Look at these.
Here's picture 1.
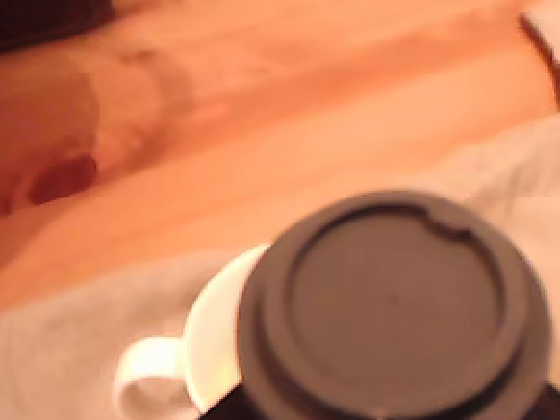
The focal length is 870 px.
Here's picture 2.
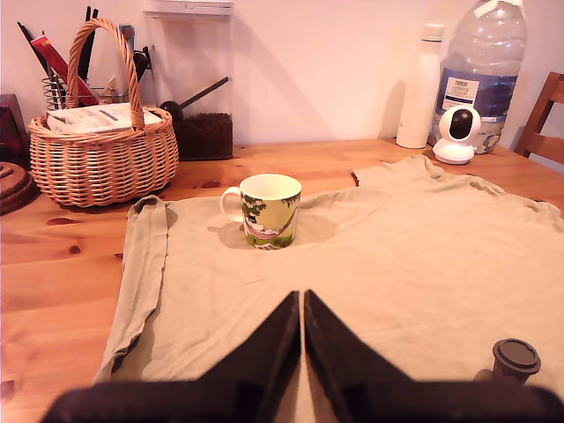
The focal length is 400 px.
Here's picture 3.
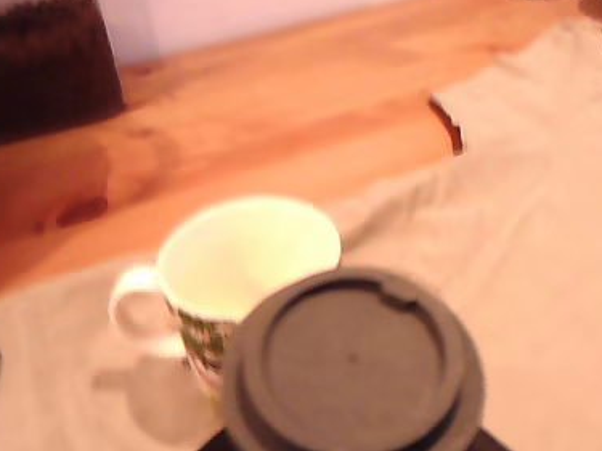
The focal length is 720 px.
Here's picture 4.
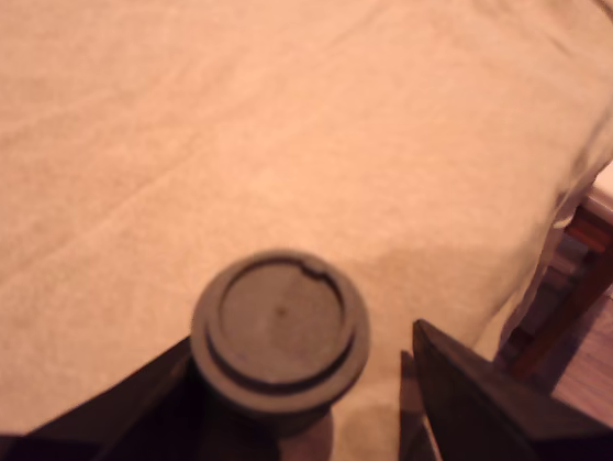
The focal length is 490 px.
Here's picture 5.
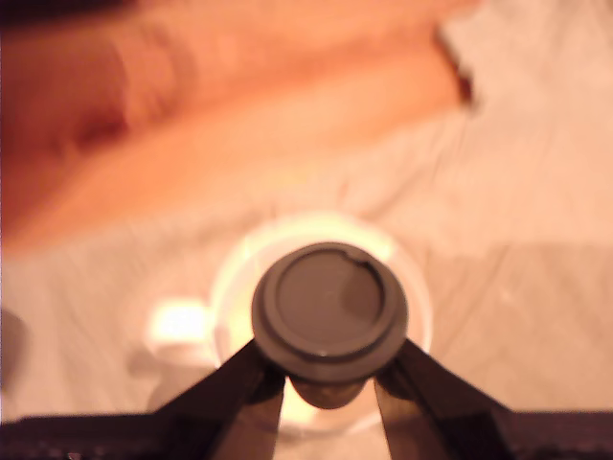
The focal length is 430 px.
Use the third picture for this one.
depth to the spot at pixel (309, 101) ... 596 millimetres
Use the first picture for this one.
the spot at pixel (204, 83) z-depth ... 497 millimetres
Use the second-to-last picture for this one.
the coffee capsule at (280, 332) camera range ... 93 millimetres
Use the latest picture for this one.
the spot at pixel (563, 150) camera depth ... 315 millimetres
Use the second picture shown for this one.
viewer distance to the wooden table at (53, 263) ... 491 millimetres
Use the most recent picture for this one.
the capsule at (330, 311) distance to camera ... 95 millimetres
